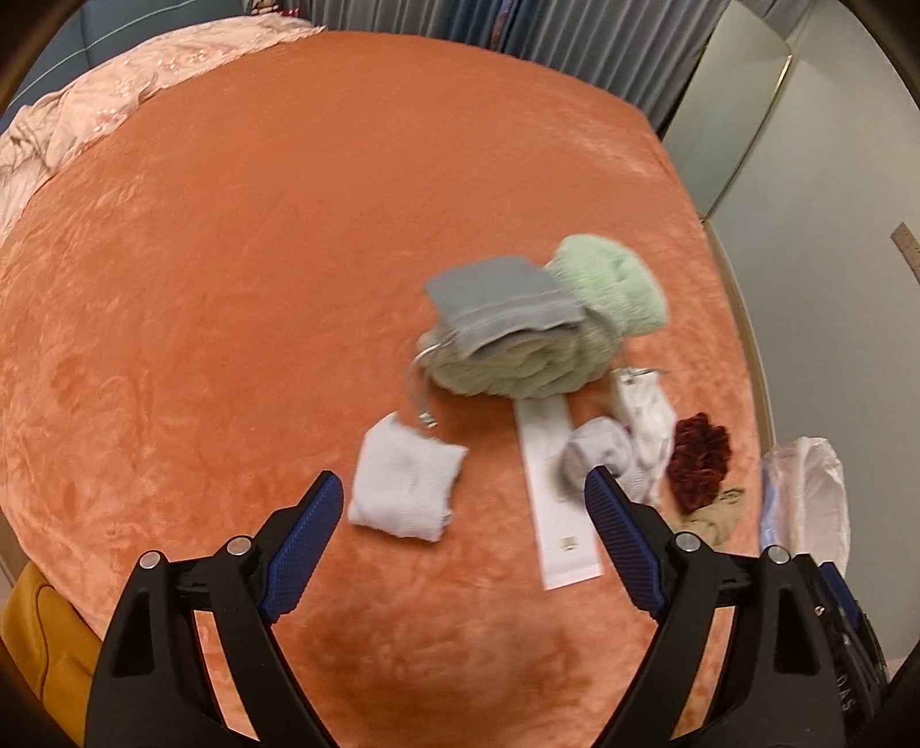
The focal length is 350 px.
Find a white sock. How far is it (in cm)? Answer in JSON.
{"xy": [407, 471], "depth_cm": 18.0}
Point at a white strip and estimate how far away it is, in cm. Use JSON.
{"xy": [567, 538], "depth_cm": 20.9}
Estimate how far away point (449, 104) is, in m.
0.516
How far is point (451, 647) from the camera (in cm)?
16.3
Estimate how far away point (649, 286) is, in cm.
21.1
